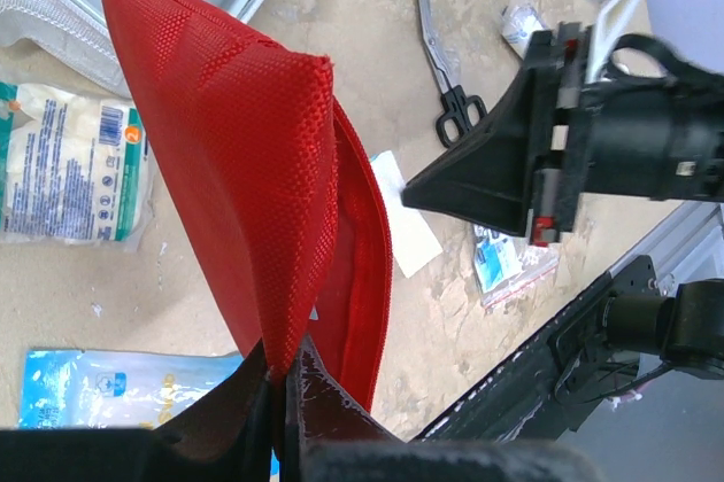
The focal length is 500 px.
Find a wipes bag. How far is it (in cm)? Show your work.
Pixel: (17, 157)
Endpoints: (14, 241), (29, 77)
Size in pixels = √((29 − 14)² + (241 − 77)²) = 165 px
Physical size ≈ 9.2 cm
Depth = focal length × physical size / size in pixels = 500 × 9.2 / 165 = 27.9 cm
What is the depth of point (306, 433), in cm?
7.8
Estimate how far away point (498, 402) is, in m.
0.473
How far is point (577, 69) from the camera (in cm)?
21.7
